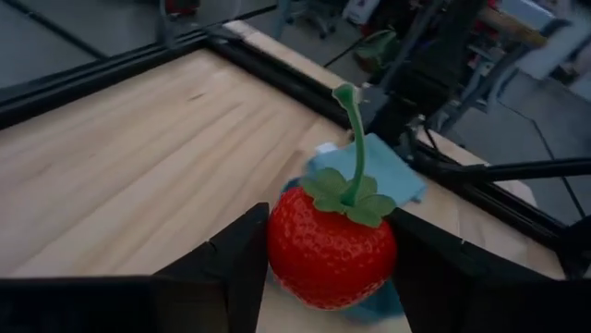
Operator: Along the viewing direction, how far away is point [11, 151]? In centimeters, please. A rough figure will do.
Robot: 28 cm
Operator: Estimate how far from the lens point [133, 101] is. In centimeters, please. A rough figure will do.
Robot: 39 cm
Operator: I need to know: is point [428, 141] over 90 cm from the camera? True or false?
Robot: False
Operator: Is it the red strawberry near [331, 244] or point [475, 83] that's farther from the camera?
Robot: Point [475, 83]
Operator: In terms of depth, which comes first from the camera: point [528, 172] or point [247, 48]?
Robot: Point [528, 172]
